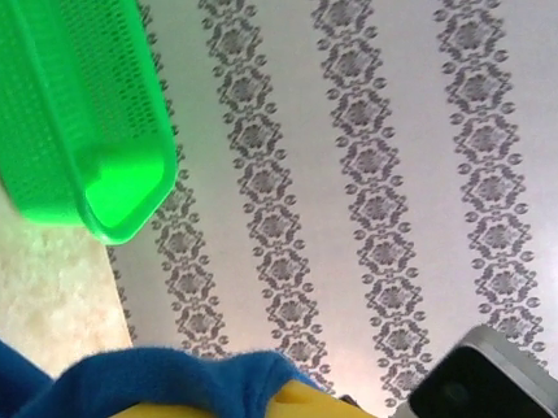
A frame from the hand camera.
1. Work out how far the spot at pixel (49, 56) is from the camera's viewpoint.
[a] 15 cm [b] 29 cm [c] 57 cm [d] 112 cm
c
2. Camera distance of the spot at pixel (336, 412)?
[a] 1 cm [b] 8 cm [c] 2 cm [d] 4 cm
b
3. How far away does the spot at pixel (182, 294) sit from the point where this was shot?
[a] 71 cm [b] 45 cm [c] 28 cm [d] 113 cm
a
4. Given 130 cm, is the spot at pixel (340, 30) nearer the camera than that?
[a] Yes [b] No
a
5. Estimate the camera's range to the spot at pixel (114, 301).
[a] 63 cm [b] 107 cm
a
